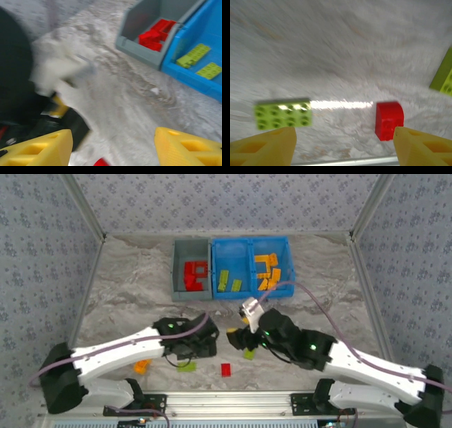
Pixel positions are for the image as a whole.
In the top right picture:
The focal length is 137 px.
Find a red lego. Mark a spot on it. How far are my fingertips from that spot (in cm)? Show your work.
Where the fingertips would meet: pixel (344, 134), depth: about 9.3 cm
Red lego: pixel (389, 120), depth: about 17.5 cm
Ahead = object depth - fingertip depth = 17.5 - 9.3 = 8.2 cm
Right of the fingertips: about 5.9 cm
Down from the fingertips: about 1.3 cm
Straight-line distance = sqrt(ahead^2 + right^2 + down^2) = sqrt(8.2^2 + 5.9^2 + 1.3^2) = 10.2 cm
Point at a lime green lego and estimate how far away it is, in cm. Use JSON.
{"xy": [282, 113], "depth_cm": 15.8}
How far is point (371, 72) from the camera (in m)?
0.175
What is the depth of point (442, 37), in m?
0.180
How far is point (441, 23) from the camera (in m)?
0.176
